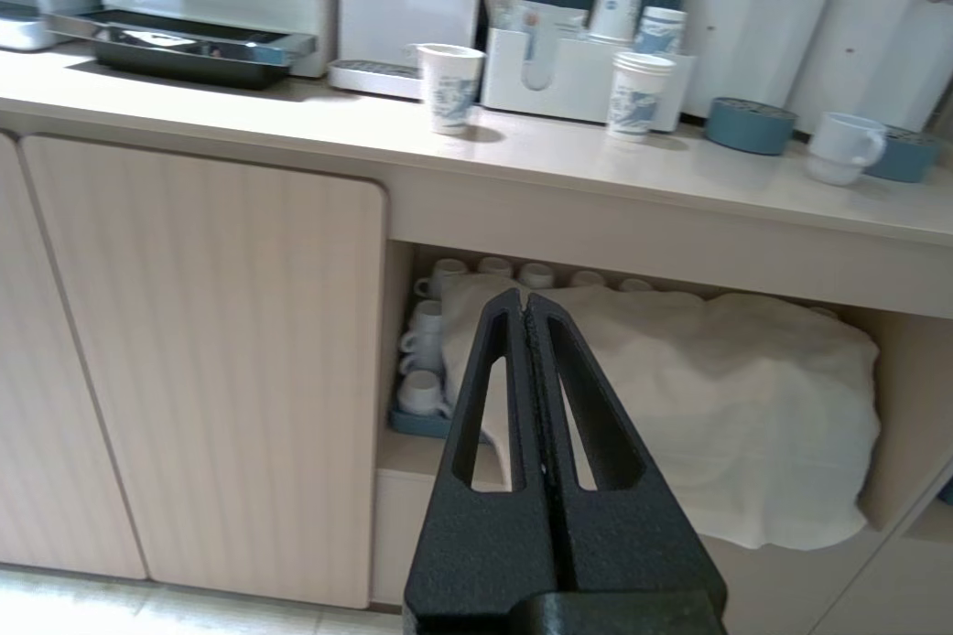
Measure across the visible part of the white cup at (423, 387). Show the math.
Real size ≈ 7.2 cm
Opposite edges: (423, 415), (424, 371)
Size in the image = √((424 − 423)² + (415 − 371)²) = 44 px
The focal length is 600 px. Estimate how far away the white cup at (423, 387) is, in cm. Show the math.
Distance from the camera = focal length × real size / size in the image = 600 × 7.2 / 44 = 98.2 cm
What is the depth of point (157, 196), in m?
0.671
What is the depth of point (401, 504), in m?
0.956
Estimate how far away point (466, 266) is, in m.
1.055
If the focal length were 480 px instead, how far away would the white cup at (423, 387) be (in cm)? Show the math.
Distance from the camera = focal length × real size / size in the image = 480 × 7.2 / 44 = 78.5 cm
